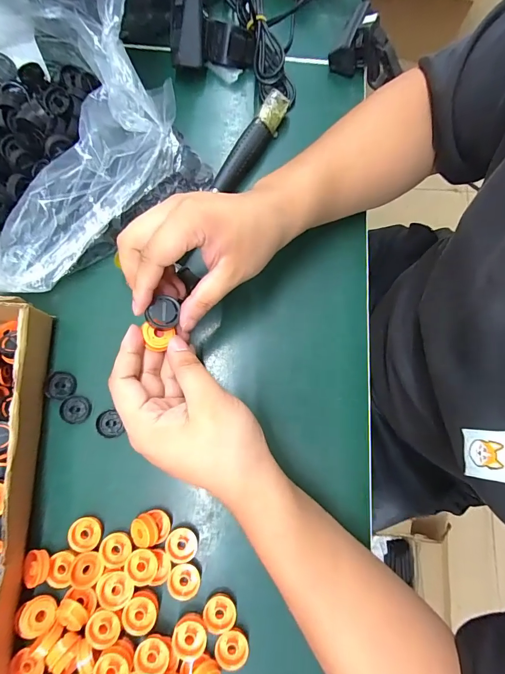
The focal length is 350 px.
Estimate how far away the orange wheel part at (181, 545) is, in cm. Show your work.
Endpoints: (181, 526), (181, 563)
True span ≈ 3.1 cm
Apparent span = 563 - 526 = 37 px
Distance from the camera = focal length * true span / apparent span = 350 * 3.1 / 37 = 29.3 cm
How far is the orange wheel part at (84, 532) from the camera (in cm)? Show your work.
Endpoints: (84, 516), (84, 552)
True span ≈ 3.0 cm
Apparent span = 552 - 516 = 36 px
Distance from the camera = focal length * true span / apparent span = 350 * 3.0 / 36 = 29.2 cm
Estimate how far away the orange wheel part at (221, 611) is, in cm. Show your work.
Endpoints: (218, 592), (218, 634)
True span ≈ 3.4 cm
Apparent span = 634 - 592 = 42 px
Distance from the camera = focal length * true span / apparent span = 350 * 3.4 / 42 = 28.3 cm
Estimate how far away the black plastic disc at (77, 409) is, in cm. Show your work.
Endpoints: (59, 409), (91, 409)
True span ≈ 2.9 cm
Apparent span = 91 - 59 = 32 px
Distance from the camera = focal length * true span / apparent span = 350 * 2.9 / 32 = 31.7 cm
